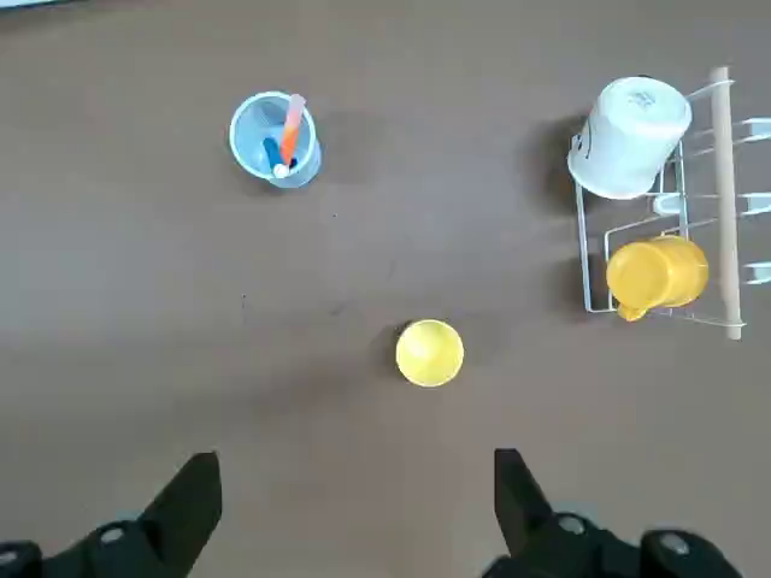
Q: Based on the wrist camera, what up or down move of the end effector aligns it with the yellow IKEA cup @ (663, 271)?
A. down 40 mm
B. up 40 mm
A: B. up 40 mm
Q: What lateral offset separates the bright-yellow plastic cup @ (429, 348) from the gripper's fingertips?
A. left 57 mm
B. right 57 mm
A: B. right 57 mm
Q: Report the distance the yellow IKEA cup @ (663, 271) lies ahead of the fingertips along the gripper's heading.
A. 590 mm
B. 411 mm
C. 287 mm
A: C. 287 mm
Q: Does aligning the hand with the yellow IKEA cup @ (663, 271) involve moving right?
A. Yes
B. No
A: A. Yes
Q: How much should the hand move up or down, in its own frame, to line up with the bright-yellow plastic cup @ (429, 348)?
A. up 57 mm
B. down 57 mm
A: B. down 57 mm
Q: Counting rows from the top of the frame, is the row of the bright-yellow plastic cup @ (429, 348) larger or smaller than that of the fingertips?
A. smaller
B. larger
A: A. smaller
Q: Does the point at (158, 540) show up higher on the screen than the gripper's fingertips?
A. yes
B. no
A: B. no
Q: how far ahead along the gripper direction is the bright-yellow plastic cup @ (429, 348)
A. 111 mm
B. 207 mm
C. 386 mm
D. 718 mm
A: C. 386 mm
